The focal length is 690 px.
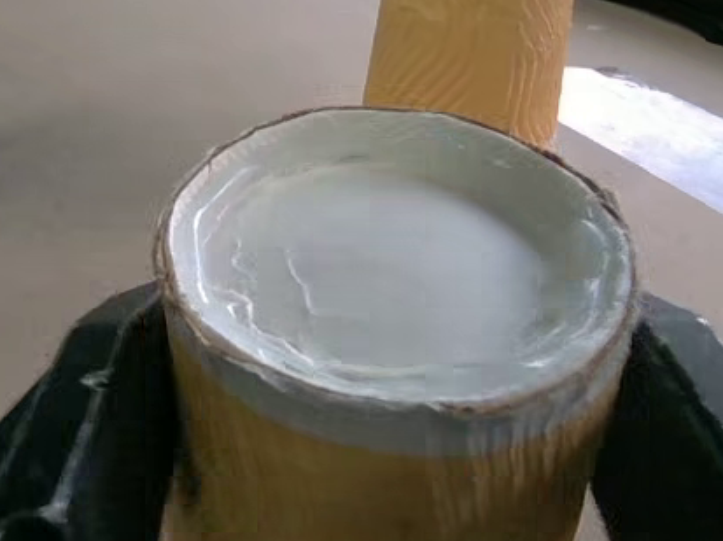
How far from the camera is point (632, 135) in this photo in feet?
0.852

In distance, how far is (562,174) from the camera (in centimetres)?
9.1

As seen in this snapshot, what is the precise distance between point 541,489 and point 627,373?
1.7 centimetres

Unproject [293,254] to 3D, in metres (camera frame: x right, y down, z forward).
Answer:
(-0.008, -0.002, 0.083)

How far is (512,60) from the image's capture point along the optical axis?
193 mm

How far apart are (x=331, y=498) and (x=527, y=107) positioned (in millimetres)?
161

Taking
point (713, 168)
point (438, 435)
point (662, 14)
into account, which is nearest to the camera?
point (438, 435)

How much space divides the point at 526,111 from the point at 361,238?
13.4 cm

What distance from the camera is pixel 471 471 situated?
66 millimetres

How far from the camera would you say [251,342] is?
0.067 metres

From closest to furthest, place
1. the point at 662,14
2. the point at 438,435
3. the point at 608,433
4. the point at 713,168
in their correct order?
the point at 438,435 → the point at 608,433 → the point at 713,168 → the point at 662,14

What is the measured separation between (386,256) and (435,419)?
0.026 m

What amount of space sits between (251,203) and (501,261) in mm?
32

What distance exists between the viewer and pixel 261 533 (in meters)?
0.073

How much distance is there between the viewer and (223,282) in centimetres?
7.6

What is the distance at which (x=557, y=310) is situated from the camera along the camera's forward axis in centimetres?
7.6

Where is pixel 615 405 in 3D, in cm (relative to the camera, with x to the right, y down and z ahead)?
(2.9, 1.5, 8.2)

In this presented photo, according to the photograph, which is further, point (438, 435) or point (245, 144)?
point (245, 144)

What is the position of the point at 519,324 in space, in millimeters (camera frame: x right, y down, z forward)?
(16, 6, 74)

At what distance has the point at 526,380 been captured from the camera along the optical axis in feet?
0.218

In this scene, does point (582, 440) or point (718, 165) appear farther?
point (718, 165)

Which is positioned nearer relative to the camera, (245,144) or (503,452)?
(503,452)

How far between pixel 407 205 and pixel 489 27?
0.379 feet
